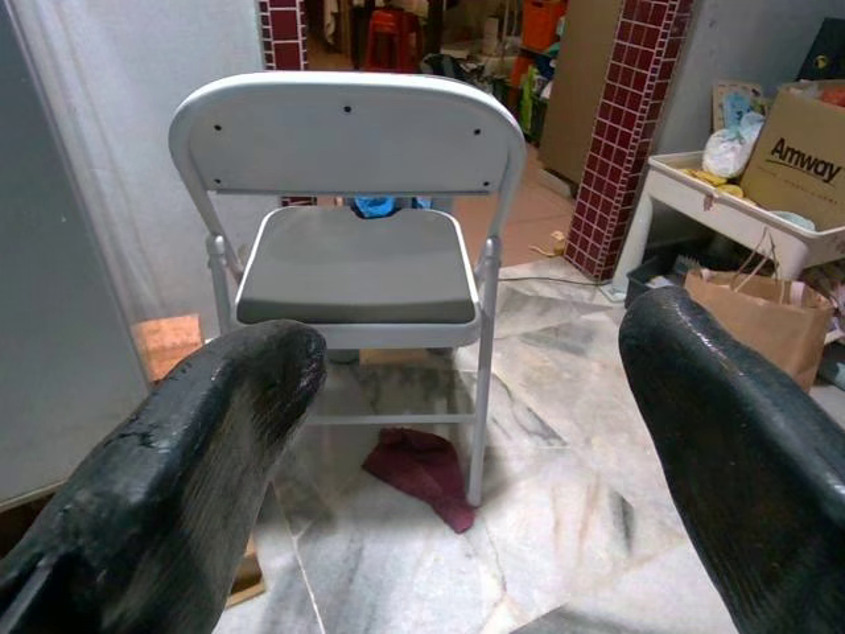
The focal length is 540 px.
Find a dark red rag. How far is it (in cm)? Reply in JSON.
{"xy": [415, 461], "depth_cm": 103.8}
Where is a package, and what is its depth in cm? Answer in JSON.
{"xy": [779, 317], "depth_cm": 96.0}
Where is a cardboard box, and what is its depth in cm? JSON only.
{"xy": [794, 175], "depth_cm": 122.3}
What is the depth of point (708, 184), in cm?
126.5
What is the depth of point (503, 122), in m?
0.60
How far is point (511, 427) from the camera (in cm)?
112.8
